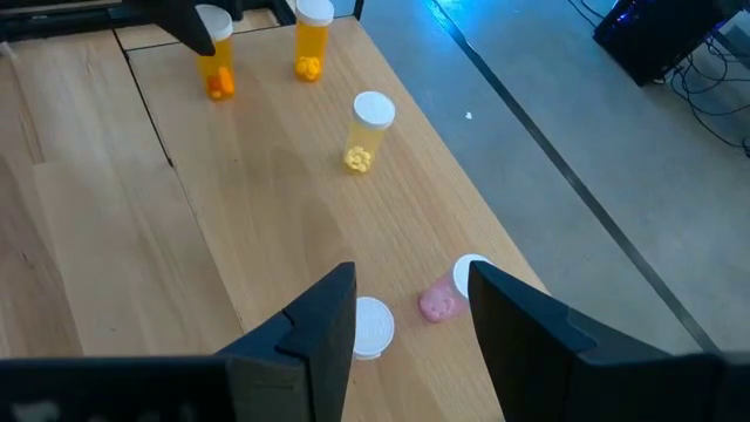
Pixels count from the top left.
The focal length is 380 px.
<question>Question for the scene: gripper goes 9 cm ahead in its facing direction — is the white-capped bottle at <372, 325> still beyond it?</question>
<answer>no</answer>
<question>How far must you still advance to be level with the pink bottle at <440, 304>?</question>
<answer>10.6 cm or so.</answer>
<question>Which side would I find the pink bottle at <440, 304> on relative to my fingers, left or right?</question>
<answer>Right, as far as I can tell.</answer>
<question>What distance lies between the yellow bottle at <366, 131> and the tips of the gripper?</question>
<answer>The gap is 14.9 cm.</answer>
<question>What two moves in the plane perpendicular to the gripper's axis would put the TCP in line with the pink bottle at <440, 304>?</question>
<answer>The alignment correction needed for the pink bottle at <440, 304> in the tool frame is 2.5 cm to the right and 8.2 cm down.</answer>
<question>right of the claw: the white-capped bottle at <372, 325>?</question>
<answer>no</answer>
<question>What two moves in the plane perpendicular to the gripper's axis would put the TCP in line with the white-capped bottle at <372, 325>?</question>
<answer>Move 1.6 cm to the left and 5.3 cm down.</answer>
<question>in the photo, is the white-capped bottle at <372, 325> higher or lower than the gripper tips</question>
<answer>In the photo, the white-capped bottle at <372, 325> appears lower than the gripper tips.</answer>
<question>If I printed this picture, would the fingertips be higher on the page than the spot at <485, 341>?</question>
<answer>Yes.</answer>
